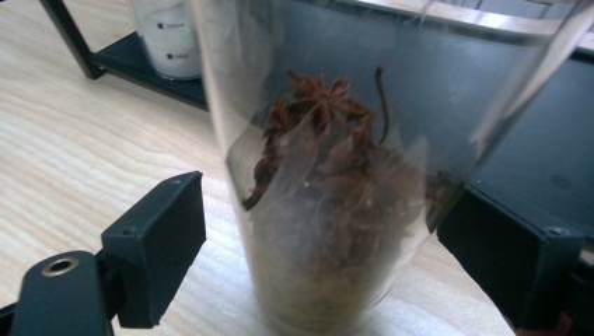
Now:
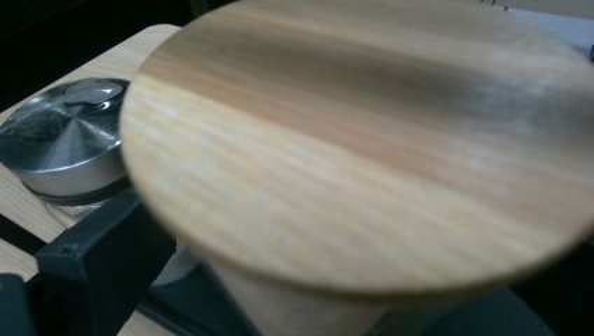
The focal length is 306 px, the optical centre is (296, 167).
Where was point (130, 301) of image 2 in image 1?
on the gripper
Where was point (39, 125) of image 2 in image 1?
out of view
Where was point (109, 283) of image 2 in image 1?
on the gripper
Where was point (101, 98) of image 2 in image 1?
out of view
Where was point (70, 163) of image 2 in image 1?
out of view
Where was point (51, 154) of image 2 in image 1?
out of view
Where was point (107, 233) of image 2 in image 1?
on the gripper
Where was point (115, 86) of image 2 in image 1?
out of view
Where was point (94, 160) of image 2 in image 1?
out of view
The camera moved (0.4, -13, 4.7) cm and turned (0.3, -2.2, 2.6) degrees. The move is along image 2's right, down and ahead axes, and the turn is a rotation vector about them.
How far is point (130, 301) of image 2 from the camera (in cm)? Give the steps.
In image 1: it moves with the camera, so can't triangulate
Depth ≈ 7.3 cm
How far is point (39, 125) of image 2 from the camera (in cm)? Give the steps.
In image 1: out of view, so can't triangulate
Depth ≈ 11.5 cm
